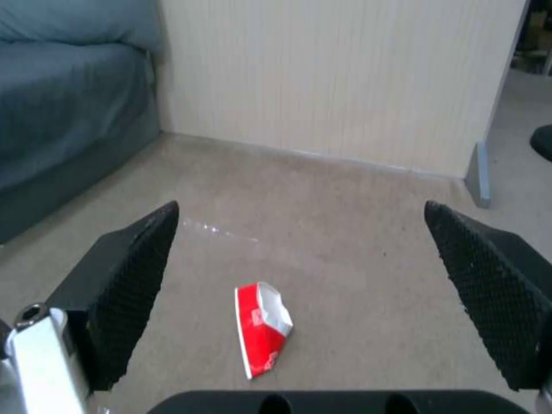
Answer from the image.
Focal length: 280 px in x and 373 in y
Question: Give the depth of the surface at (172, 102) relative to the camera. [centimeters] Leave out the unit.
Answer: 119.8

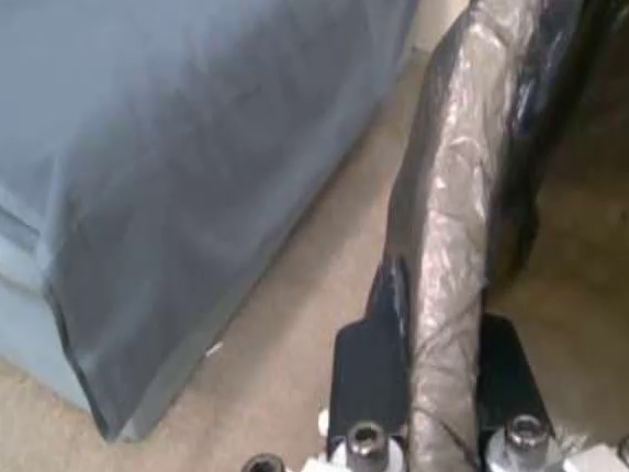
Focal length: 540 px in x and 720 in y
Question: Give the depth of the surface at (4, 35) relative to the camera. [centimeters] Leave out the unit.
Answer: 48.6

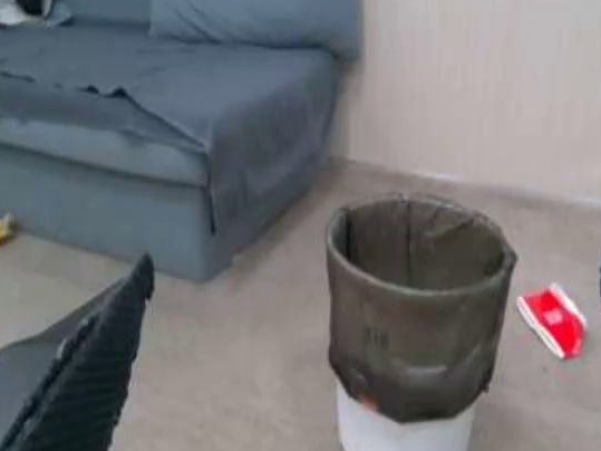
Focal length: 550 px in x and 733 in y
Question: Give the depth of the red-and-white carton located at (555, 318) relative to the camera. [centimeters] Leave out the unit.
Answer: 109.5

